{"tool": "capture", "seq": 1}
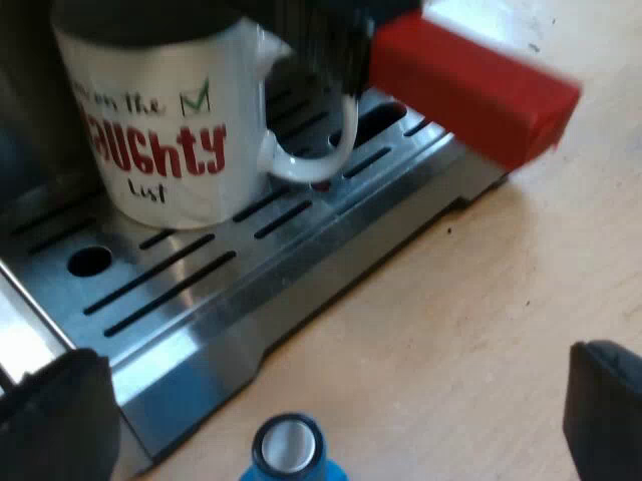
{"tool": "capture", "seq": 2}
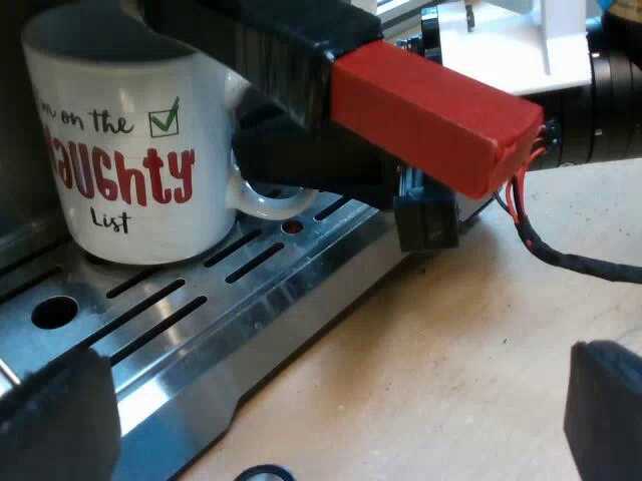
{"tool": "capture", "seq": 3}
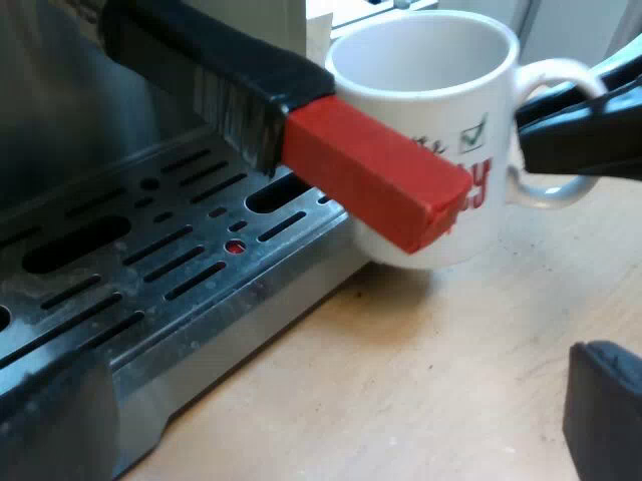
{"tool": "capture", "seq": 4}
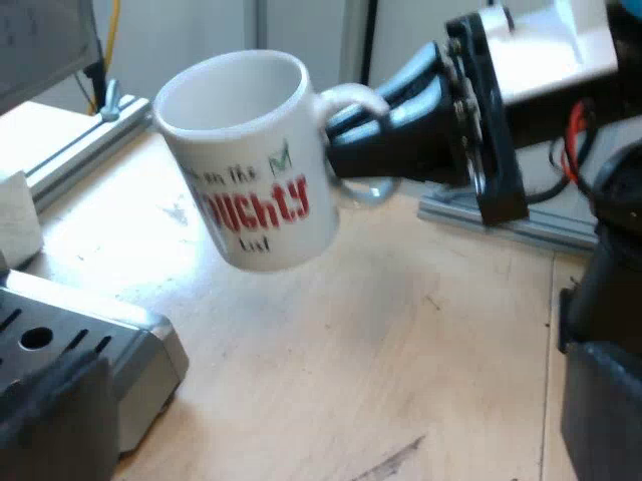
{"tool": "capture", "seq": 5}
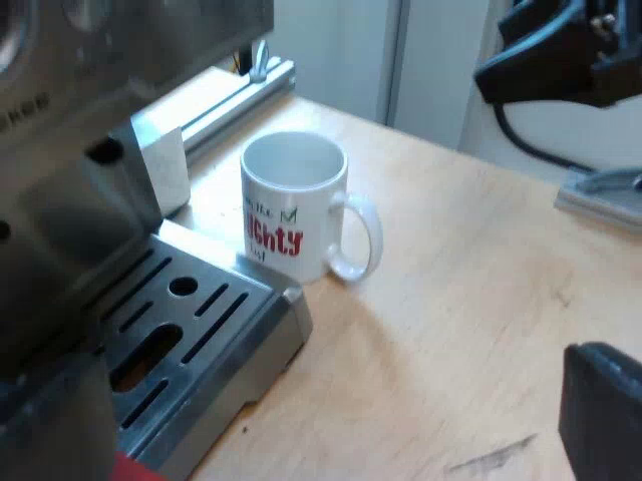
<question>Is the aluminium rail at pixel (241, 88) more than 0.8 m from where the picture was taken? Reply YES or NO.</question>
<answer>NO</answer>
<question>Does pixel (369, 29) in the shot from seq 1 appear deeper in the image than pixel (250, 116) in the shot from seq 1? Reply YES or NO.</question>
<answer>NO</answer>
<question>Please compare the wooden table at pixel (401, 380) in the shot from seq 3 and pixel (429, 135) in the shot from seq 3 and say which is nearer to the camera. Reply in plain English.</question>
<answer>Pixel (429, 135) in the shot from seq 3 is nearer the lens.</answer>
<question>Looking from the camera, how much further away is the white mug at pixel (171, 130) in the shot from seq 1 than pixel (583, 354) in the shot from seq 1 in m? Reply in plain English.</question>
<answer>About 0.127 m.</answer>
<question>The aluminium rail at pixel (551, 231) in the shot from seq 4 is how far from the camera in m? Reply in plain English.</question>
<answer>It's 0.578 m away.</answer>
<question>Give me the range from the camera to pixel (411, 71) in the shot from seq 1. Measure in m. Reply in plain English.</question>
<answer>I'd say 0.141 m.</answer>
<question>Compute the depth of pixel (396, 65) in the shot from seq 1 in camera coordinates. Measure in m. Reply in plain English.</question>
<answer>0.143 m, roughly.</answer>
